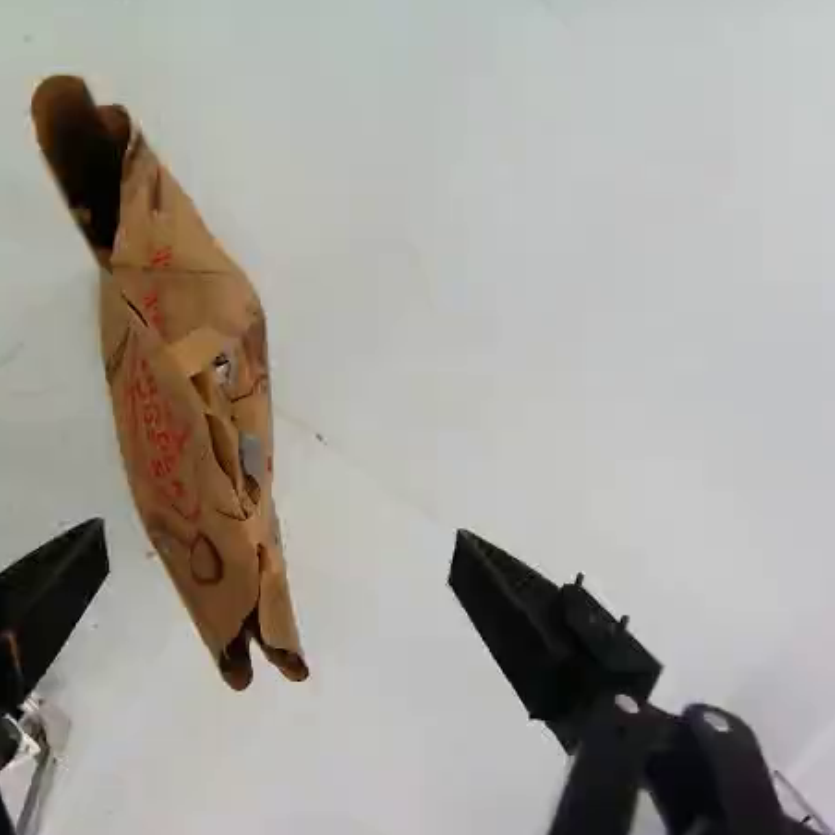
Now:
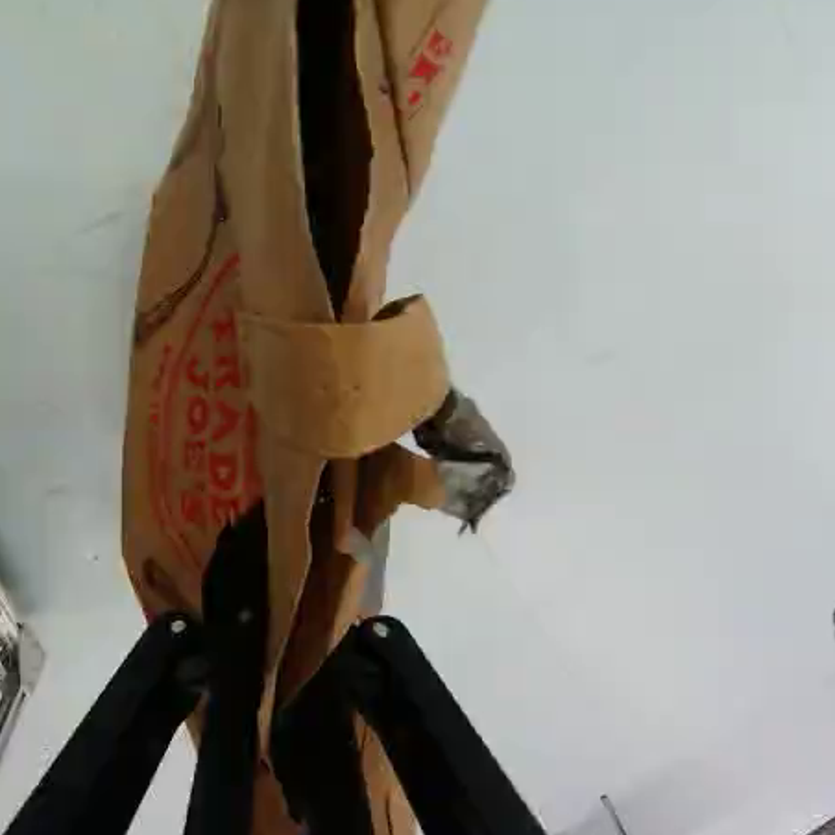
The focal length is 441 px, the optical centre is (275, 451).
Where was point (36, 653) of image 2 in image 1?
[61, 722]
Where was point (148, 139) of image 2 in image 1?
[25, 281]
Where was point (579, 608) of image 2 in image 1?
[560, 553]
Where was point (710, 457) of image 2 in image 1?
[626, 379]
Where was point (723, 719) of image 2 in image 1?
[769, 623]
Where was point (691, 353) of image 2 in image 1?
[561, 296]
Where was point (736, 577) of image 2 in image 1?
[711, 481]
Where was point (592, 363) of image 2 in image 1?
[470, 333]
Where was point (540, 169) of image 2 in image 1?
[352, 195]
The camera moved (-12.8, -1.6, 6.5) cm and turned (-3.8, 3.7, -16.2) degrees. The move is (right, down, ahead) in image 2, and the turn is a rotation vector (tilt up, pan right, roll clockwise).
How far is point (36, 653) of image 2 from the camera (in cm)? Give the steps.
Same point in image 1: (61, 722)
Lens distortion: small
Corrected for the turn = (61, 722) rotated by (3.8, -3.7, 16.2) degrees = (-32, 620)
Disparity in x = -32 - 36 = -68 px
Pixels from centre = -32 - 275 = -307 px
Depth = (focal length * move right - pixels from centre * move ahead) / disparity = (441 * (-12.8) - (-307) * 6.5) / (-68) = (-5644.8 - (-1995.5)) / (-68) = -3649.3 / (-68) = 53.7 cm
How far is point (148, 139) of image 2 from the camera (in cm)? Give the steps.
Same point in image 1: (25, 281)
Lens distortion: small
Corrected for the turn = (25, 281) rotated by (3.8, -3.7, 16.2) degrees = (44, 167)
Disparity in x = 44 - 148 = -104 px
Pixels from centre = 44 - 275 = -231 px
Depth = (focal length * move right - pixels from centre * move ahead) / disparity = (441 * (-12.8) - (-231) * 6.5) / (-104) = (-5644.8 - (-1501.5)) / (-104) = -4143.3 / (-104) = 39.8 cm
